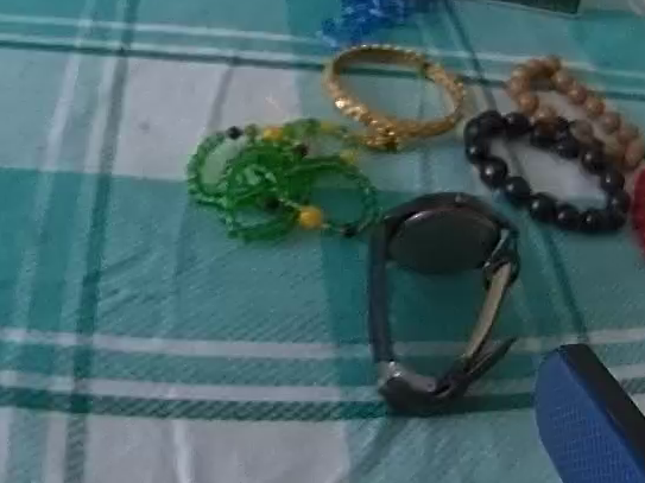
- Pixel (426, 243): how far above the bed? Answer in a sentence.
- Its height is 1.6 cm.
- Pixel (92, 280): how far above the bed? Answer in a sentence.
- It's 0.0 cm up.
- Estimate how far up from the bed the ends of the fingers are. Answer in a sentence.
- The tips are 8.2 cm up.
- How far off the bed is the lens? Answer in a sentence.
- The camera is at 19.4 cm.
